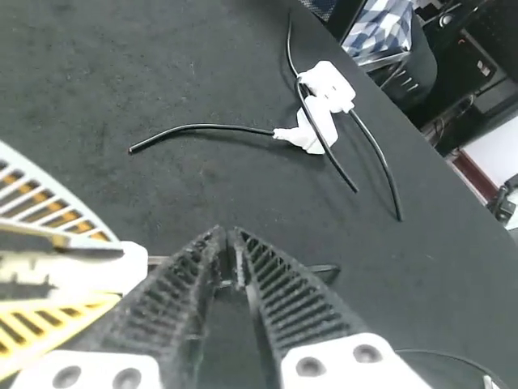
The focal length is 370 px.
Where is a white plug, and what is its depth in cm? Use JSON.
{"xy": [326, 83], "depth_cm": 36.2}
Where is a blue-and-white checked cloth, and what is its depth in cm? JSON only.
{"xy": [382, 26], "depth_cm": 67.3}
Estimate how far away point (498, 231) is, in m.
0.406
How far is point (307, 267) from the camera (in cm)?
29.3
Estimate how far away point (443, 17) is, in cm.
103.4
